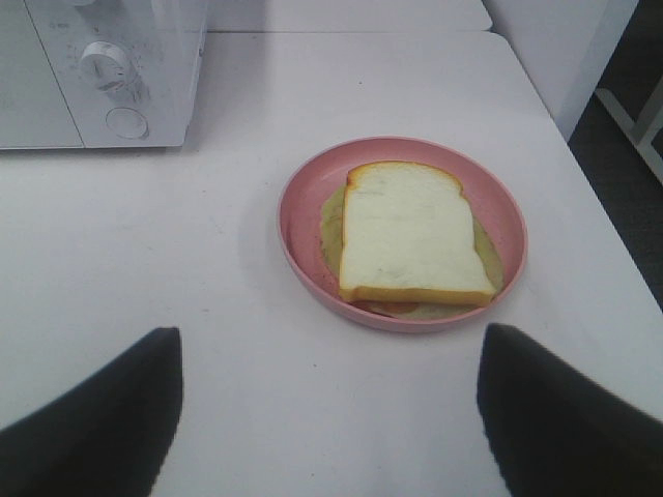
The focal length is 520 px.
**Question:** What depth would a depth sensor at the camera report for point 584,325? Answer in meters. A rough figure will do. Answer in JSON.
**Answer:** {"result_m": 0.41}

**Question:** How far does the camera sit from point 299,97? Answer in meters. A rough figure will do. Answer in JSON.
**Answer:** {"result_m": 0.59}

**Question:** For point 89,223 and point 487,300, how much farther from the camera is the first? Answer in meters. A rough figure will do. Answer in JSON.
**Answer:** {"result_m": 0.09}

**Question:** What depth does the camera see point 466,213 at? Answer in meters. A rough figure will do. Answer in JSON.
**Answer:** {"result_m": 0.42}

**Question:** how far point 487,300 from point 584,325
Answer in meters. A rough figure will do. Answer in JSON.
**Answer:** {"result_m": 0.10}

